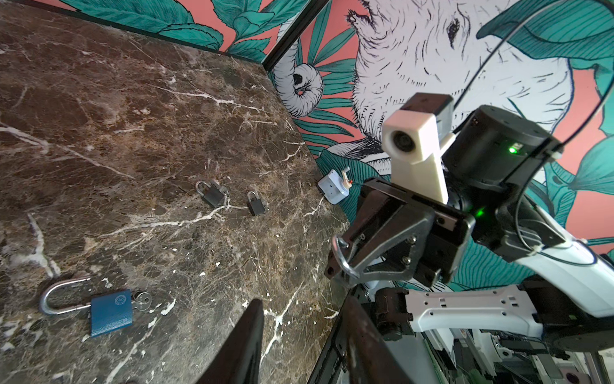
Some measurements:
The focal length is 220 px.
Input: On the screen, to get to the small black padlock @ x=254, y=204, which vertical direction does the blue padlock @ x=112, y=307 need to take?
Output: Up
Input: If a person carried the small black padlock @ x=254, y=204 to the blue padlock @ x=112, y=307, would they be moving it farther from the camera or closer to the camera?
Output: Closer
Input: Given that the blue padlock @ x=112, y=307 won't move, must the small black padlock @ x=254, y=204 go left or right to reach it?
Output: Left
